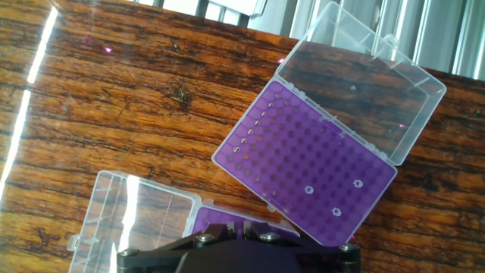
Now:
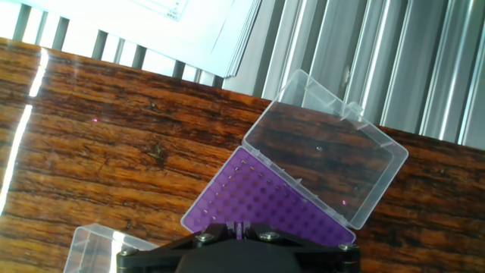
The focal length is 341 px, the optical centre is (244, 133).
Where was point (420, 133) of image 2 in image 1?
[454, 73]
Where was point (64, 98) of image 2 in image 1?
[81, 39]
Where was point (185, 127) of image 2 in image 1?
[209, 69]
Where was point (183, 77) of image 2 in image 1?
[207, 16]
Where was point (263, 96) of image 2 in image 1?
[291, 36]
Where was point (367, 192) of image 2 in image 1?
[402, 134]
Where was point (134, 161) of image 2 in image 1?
[156, 105]
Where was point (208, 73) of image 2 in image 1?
[233, 11]
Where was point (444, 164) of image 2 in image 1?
[480, 105]
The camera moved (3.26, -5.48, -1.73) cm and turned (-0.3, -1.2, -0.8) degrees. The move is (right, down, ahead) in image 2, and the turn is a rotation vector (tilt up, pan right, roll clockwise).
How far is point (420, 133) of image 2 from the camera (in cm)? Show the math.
In image 1: (454, 73)
Lens distortion: small
Without the rotation = (454, 73) rotated by (0.3, 1.2, 0.8) degrees = (465, 73)
Shift in y = 73 - 133 = -60 px
Pixels from centre = 73 - 133 = -60 px
Depth = (focal length × move down - pixels from centre × move ahead) / shift = (341 × (-5.48) - (-60) × (-1.73)) / (-60) = (-1868.68 - 103.8) / (-60) = -1972.48 / (-60) = 32.9 cm
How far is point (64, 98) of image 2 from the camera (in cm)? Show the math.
In image 1: (81, 39)
Lens distortion: small
Without the rotation = (81, 39) rotated by (0.3, 1.2, 0.8) degrees = (91, 36)
Shift in y = 36 - 98 = -62 px
Pixels from centre = 36 - 133 = -97 px
Depth = (focal length × move down - pixels from centre × move ahead) / shift = (341 × (-5.48) - (-97) × (-1.73)) / (-62) = (-1868.68 - 167.81) / (-62) = -2036.49 / (-62) = 32.8 cm
